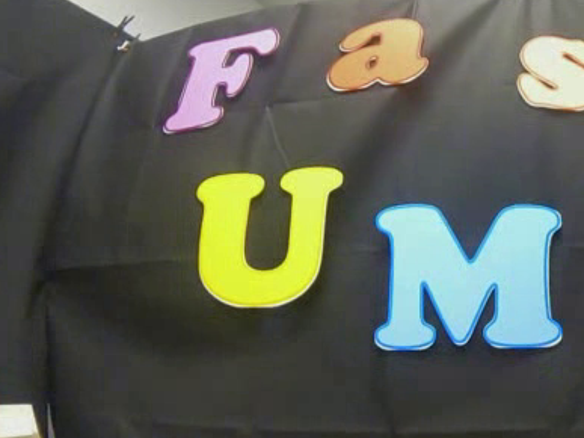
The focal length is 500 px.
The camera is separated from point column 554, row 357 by 732 mm.
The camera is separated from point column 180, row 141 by 1204 mm.
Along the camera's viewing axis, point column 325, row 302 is 959 mm out.
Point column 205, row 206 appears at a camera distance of 1113 mm.
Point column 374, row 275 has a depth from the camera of 933 mm.
